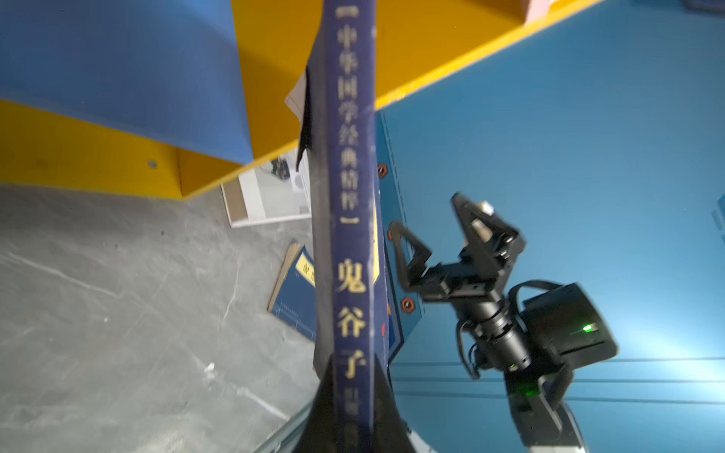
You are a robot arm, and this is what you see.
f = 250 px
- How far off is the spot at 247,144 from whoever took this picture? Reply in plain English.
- The distance from the camera to the spot at 247,144 is 10.5 in.
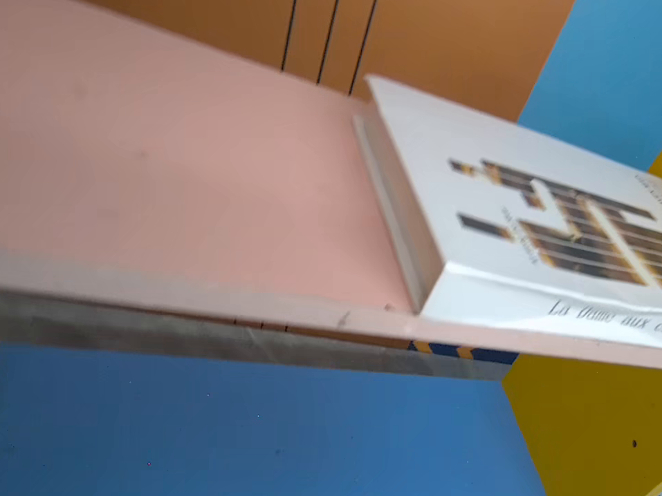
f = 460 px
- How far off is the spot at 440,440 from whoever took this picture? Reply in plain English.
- The distance from the camera to the spot at 440,440 is 17.7 in.
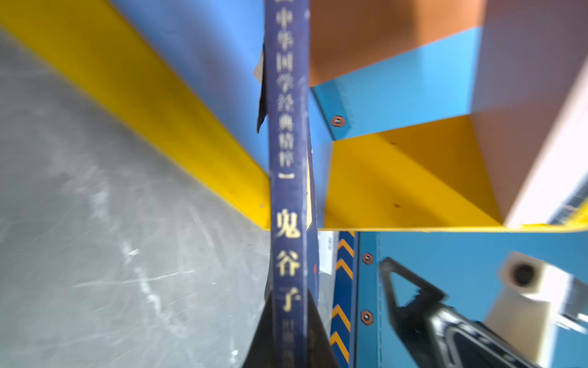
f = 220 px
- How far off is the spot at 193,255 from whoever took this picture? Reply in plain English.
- The distance from the camera to the spot at 193,255 is 12.9 in.
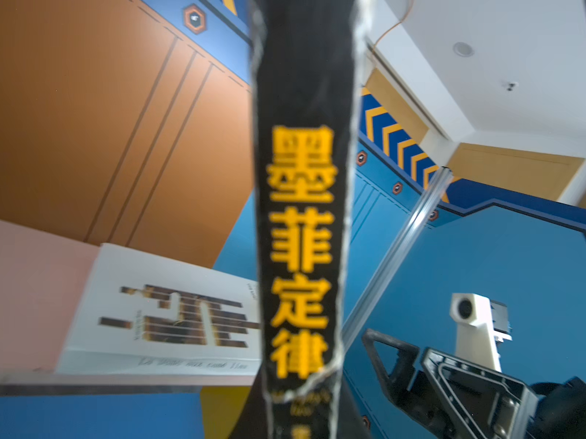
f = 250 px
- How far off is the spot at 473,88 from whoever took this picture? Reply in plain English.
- The distance from the camera to the spot at 473,88 is 78.7 in.
